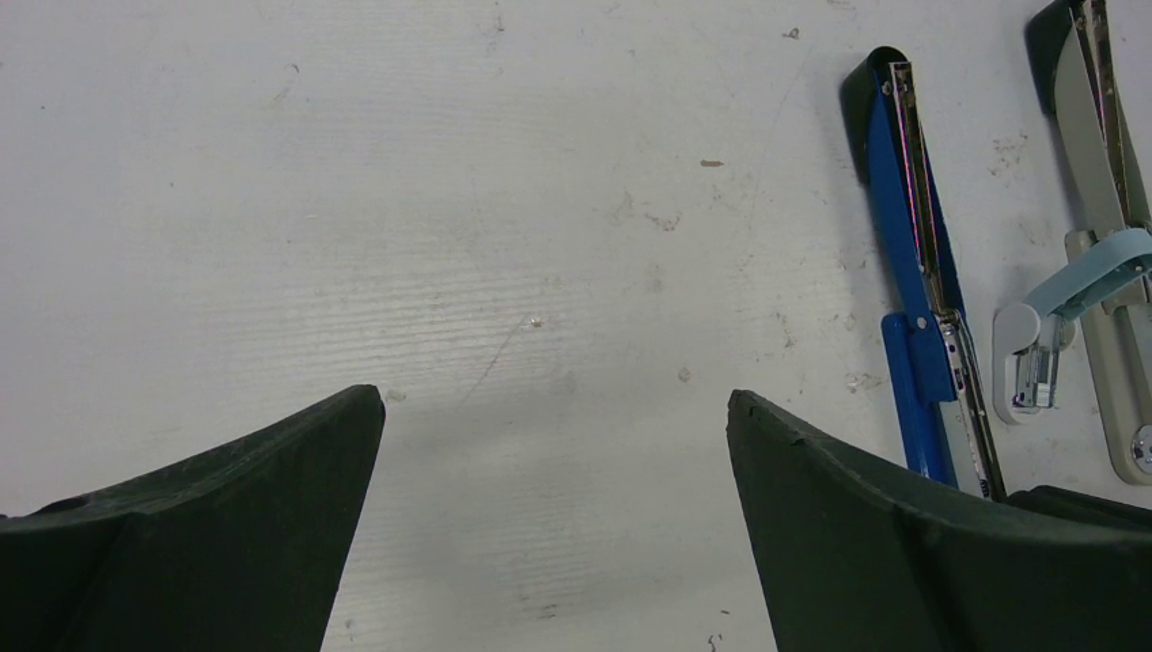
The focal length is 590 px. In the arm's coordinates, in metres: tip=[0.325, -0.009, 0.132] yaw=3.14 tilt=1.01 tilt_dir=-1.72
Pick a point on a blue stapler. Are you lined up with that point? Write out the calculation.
Blue stapler: pixel (950, 448)
Where the gripper would land if lowered vertically: (501, 398)
Offset right in the image: about 0.230 m
Offset up in the image: about -0.024 m
Image right, in the arm's axes = (cos(yaw), sin(yaw)) = (cos(3.14), sin(3.14)) = (-1.000, 0.002)
Image up, in the arm's axes = (-sin(yaw), cos(yaw)) = (-0.002, -1.000)
Move = offset right * image right + offset up * image up = 0.230 * (-1.000, 0.002) + (-0.024) * (-0.002, -1.000) = (-0.230, 0.024) m
Goal = tip + move = (0.325, -0.009) + (-0.230, 0.024) = (0.095, 0.015) m
Length of the move = sqrt((-0.230)^2 + 0.024^2) = 0.231 m
Lined up (within 0.02 m)? 0.231 >= 0.02, so no
